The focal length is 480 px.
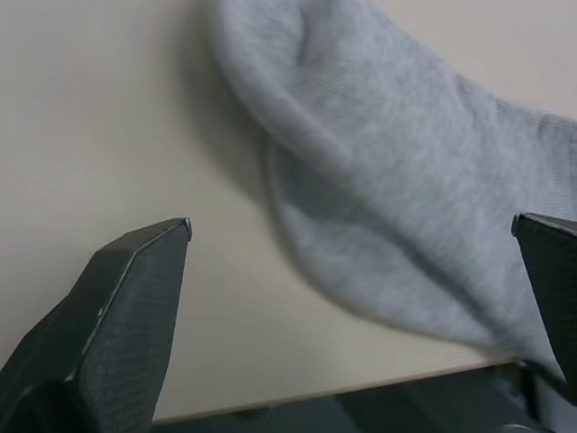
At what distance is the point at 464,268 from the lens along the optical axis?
0.15 m

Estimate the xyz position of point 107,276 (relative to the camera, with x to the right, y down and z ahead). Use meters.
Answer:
(-0.026, 0.009, 0.069)

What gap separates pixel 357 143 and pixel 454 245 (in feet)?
0.16

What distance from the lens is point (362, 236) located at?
144 mm

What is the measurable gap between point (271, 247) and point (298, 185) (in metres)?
0.02

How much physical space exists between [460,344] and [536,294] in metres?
0.08

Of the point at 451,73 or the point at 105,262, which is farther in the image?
the point at 451,73

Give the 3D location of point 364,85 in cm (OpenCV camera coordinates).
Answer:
(2.2, -3.8, 13.6)

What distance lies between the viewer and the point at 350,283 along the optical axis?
14.3 cm

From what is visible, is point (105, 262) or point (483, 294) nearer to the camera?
point (105, 262)

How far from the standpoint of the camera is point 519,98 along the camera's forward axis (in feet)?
0.61

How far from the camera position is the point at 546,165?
0.19 meters

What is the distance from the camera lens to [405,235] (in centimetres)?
14.4

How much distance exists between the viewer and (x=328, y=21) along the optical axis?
13.6 cm

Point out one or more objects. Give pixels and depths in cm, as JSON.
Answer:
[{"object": "socks", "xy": [397, 158], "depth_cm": 13.9}]

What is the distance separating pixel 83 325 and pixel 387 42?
0.12 meters

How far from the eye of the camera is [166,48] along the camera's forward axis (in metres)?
0.13

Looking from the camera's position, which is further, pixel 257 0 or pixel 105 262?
pixel 257 0
